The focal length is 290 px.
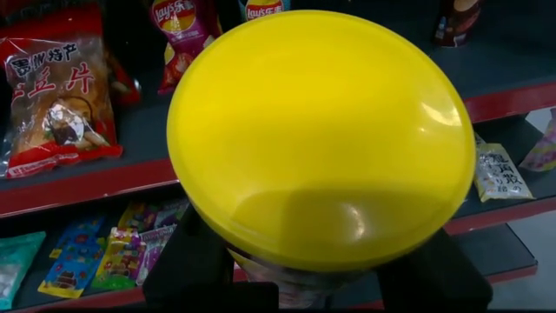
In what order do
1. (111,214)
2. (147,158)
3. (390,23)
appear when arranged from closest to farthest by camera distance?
1. (147,158)
2. (390,23)
3. (111,214)

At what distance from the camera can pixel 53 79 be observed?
42.1 cm

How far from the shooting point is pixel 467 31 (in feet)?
1.67

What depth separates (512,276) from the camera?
104.8 cm

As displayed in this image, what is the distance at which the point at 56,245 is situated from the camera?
0.83 metres

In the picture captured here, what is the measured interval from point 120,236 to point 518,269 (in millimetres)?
1354

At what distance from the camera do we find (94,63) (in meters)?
0.45

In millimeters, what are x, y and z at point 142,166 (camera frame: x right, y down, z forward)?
(-199, 4, 406)

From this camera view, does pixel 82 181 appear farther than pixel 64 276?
No

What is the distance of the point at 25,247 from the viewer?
2.789 ft

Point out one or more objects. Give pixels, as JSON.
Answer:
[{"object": "yellow-lidded can", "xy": [321, 130]}]

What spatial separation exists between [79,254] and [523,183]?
1.24 meters

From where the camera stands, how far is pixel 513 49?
19.25 inches

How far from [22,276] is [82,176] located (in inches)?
26.91

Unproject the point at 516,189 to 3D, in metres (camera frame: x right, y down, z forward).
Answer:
(0.632, 0.067, 0.757)

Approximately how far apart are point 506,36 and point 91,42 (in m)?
0.73

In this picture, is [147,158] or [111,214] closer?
[147,158]

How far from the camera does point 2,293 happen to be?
0.78 m
